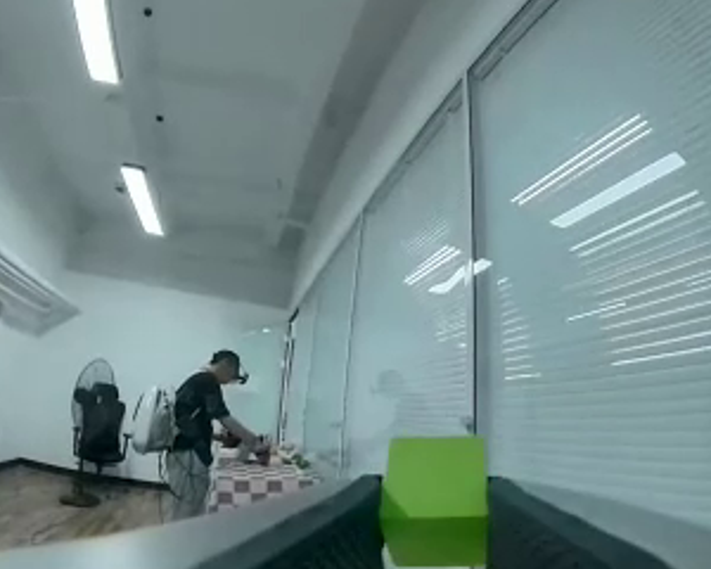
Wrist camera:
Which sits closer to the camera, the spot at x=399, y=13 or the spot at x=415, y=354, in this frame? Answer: The spot at x=415, y=354
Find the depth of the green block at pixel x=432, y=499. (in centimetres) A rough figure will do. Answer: 9 cm
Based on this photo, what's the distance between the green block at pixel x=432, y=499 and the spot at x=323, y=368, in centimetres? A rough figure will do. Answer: 248 cm
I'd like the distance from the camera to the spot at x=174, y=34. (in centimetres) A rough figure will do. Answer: 224 cm
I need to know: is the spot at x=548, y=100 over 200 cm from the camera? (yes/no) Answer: No
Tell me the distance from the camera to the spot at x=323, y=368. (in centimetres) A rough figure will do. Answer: 250 cm
